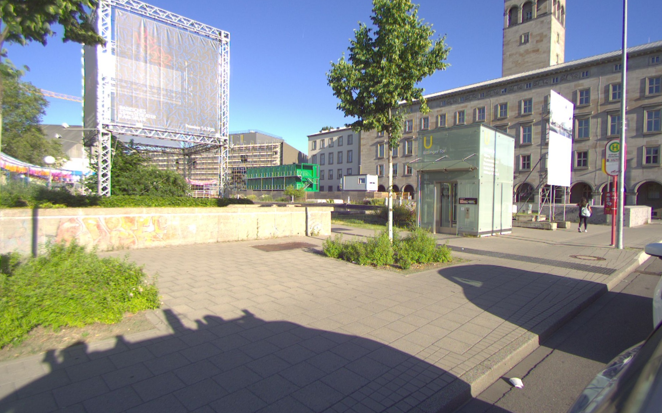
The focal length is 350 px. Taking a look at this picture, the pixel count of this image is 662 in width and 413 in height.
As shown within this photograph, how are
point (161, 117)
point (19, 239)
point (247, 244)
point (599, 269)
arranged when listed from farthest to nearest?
point (161, 117) → point (247, 244) → point (599, 269) → point (19, 239)

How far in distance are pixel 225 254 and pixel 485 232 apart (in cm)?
1031

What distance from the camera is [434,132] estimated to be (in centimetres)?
1471

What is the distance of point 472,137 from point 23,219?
13.6 metres

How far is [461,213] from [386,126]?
6.85 metres

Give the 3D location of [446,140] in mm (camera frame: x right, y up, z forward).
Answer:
(4726, 2631, 14297)

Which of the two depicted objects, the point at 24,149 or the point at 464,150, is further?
the point at 24,149

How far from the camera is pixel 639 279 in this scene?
710cm

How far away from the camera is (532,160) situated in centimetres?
5259

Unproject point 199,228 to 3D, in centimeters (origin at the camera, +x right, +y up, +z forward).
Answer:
(-342, -54, 909)

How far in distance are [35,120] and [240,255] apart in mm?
77754

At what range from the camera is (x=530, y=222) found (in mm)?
18713

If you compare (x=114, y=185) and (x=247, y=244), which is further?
(x=114, y=185)

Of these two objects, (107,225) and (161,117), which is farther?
(161,117)

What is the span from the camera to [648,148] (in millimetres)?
43024

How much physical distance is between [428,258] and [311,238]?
399cm

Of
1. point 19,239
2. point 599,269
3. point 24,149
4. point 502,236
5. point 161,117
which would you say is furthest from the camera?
point 24,149

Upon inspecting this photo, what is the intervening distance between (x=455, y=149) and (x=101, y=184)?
13780mm

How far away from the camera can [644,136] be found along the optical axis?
4333 centimetres

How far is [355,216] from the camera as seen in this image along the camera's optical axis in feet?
68.3

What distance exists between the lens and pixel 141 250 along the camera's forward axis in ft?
25.3

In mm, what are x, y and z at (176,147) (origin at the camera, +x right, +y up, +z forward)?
(-8783, 3258, 19651)

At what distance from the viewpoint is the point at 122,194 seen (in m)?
15.2
